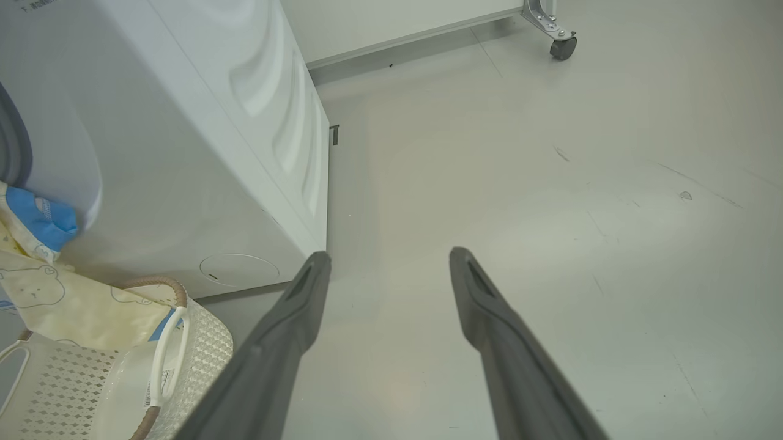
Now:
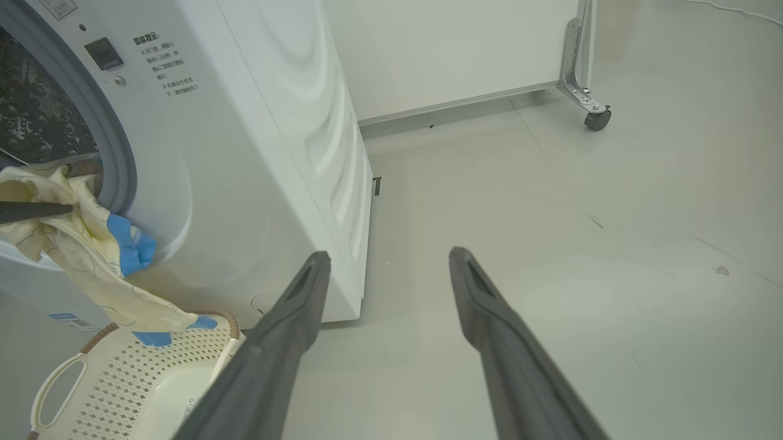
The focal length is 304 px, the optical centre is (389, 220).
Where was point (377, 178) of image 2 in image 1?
[334, 126]
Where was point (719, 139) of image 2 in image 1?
[685, 63]
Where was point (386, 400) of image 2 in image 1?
[356, 351]
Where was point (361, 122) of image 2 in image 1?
[310, 64]
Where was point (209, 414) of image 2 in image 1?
on the gripper
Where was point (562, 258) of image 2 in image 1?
[528, 194]
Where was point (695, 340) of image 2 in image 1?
[658, 265]
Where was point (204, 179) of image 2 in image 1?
[99, 125]
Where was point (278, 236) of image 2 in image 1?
[209, 191]
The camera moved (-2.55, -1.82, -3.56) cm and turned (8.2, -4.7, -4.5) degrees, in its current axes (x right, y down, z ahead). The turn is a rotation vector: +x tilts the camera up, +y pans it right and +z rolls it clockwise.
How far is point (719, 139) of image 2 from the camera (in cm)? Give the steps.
Same point in image 1: (685, 63)
Lens distortion: too large to triangulate
Depth by eye ≈ 66.0 cm
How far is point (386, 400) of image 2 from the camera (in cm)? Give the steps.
Same point in image 1: (356, 351)
Lens distortion: small
Without the rotation = (356, 351) rotated by (-8.2, 4.7, 4.5) degrees = (367, 403)
Parallax in x = 367 − 386 = -19 px
Pixels from centre = 367 − 389 = -22 px
Depth = (focal length × move right − pixels from centre × move ahead) / parallax = (304 × (-2.55) − (-22) × (-3.56)) / (-19) = (-775.2 − 78.32) / (-19) = -853.52 / (-19) = 44.9 cm
